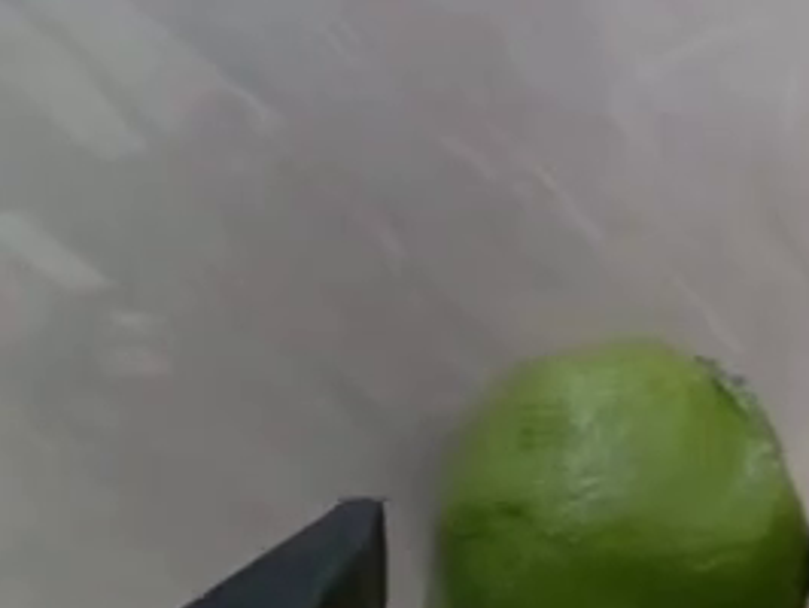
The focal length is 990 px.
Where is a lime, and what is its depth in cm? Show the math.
Position in the image: (618, 533)
Endpoints: (437, 542), (803, 582)
Span in the image = √((803 − 437)² + (582 − 542)²) = 368 px
Physical span ≈ 4.1 cm
Distance = focal length × physical span ÷ span in the image = 990 × 4.1 ÷ 368 = 11.0 cm
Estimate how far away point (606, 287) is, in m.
0.14
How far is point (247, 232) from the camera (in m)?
0.13
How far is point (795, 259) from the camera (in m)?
0.14
